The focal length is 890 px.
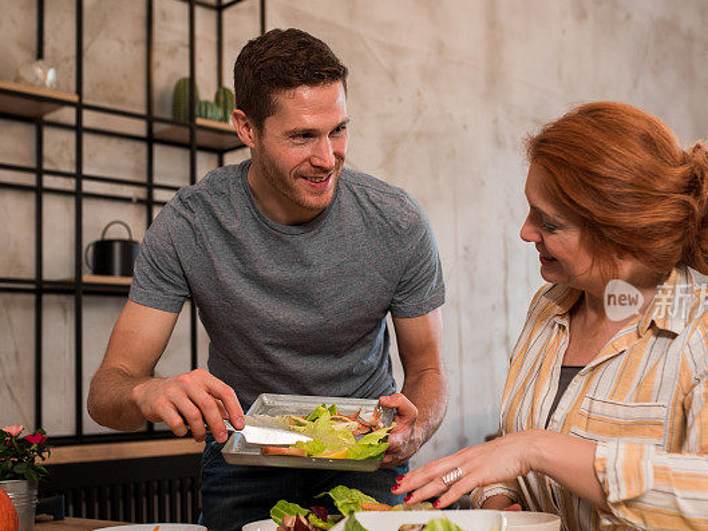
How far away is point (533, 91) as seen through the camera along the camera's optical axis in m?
5.26

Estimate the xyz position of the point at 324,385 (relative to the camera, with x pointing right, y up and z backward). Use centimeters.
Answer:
(-7, -27, -201)

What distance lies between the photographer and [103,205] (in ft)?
10.9

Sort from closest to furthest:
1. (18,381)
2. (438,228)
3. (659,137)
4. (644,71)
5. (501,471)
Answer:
1. (501,471)
2. (659,137)
3. (18,381)
4. (438,228)
5. (644,71)

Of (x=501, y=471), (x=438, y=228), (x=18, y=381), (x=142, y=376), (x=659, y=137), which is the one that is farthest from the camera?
(x=438, y=228)

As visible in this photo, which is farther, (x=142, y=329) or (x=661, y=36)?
(x=661, y=36)

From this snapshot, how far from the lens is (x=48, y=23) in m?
3.20

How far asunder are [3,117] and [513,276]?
2.93 metres

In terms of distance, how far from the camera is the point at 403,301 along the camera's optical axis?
2.11 meters

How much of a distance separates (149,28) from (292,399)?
2.26 metres

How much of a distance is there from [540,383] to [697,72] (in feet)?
18.6

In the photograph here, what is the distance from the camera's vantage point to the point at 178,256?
6.61ft

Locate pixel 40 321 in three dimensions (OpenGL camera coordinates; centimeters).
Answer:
(-108, -19, -307)

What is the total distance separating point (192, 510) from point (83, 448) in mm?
532

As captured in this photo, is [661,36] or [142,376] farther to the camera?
[661,36]

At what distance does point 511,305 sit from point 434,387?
3.02m

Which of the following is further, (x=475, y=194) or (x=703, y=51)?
(x=703, y=51)

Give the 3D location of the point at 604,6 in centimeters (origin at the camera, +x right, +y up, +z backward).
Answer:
(164, 170, -588)

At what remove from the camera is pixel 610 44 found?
5.90 metres

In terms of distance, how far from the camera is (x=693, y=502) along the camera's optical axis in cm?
111

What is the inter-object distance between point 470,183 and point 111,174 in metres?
2.10

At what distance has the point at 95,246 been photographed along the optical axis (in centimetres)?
306

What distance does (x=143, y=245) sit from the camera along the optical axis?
201cm
